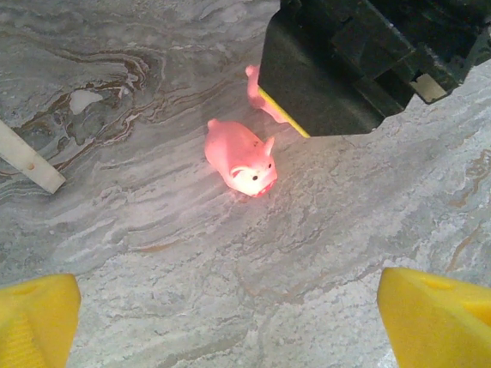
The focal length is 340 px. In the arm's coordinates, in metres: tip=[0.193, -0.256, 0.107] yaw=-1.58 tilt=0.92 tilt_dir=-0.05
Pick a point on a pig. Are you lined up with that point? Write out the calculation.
Pig: at (240, 157)
Where the gripper would land if lowered vertically: (218, 310)
Gap right in the picture ~ 0.011 m
Gap up in the picture ~ 0.075 m
Picture right, in the arm's axes = (cos(yaw), sin(yaw)) = (cos(-1.58), sin(-1.58)) = (-0.009, -1.000)
Picture up, in the arm's axes = (-sin(yaw), cos(yaw)) = (1.000, -0.009)
Move = gap right * picture right + gap up * picture up = 0.011 * (-0.009, -1.000) + 0.075 * (1.000, -0.009) = (0.075, -0.012) m
Goal = tip + move = (0.193, -0.256) + (0.075, -0.012) = (0.268, -0.268) m
Length of the move = sqrt(0.075**2 + (-0.012)**2) = 0.076 m
Lined up (within 0.02 m)? 0.076 >= 0.02, so no
